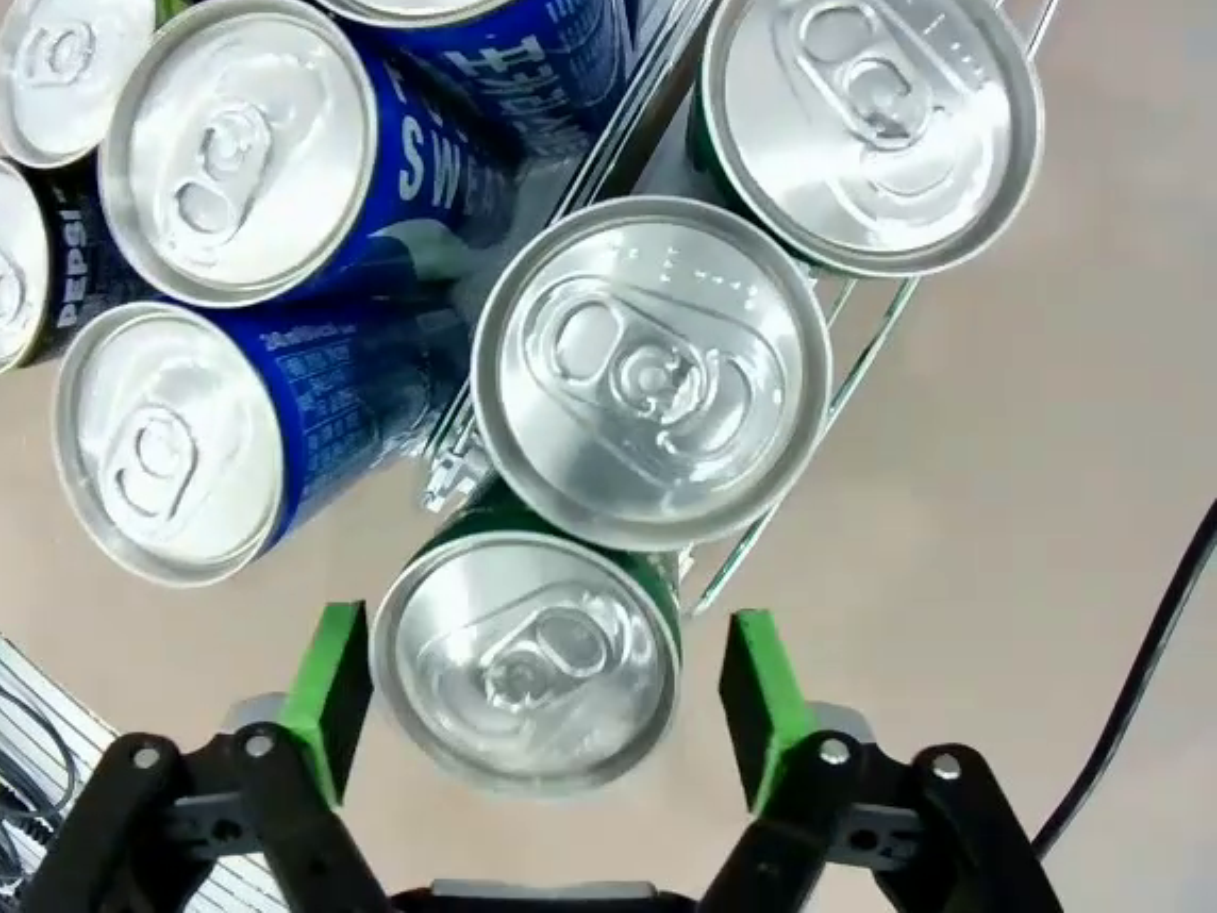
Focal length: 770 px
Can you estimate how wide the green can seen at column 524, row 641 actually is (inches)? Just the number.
2.0
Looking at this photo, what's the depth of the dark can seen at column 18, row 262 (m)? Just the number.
0.140
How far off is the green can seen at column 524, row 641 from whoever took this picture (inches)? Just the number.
4.7
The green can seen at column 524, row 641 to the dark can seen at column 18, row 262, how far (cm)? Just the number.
13.4
